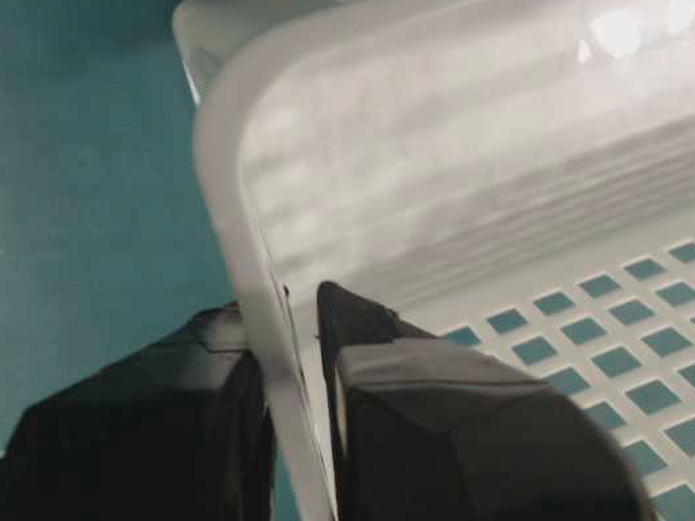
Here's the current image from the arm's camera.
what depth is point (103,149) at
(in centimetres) approx. 21.4 centimetres
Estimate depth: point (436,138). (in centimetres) approx. 23.8 centimetres
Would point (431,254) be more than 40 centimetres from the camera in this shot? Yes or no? no
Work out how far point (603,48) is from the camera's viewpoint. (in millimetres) approx. 243 millimetres
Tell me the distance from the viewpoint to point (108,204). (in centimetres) approx. 22.1 centimetres
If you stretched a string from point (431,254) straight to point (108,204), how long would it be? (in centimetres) approx. 9.6 centimetres
